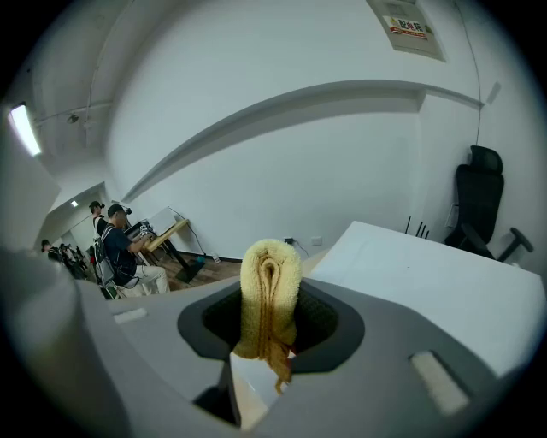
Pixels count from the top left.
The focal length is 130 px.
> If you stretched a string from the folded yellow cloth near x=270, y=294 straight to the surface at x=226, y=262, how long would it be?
188.2 cm
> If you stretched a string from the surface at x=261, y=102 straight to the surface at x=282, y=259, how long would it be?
86.4 cm
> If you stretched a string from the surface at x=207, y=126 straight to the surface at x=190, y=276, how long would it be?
190.5 cm
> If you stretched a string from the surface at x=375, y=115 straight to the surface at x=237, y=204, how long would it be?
128.5 cm
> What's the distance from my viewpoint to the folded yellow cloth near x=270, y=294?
8.0 cm
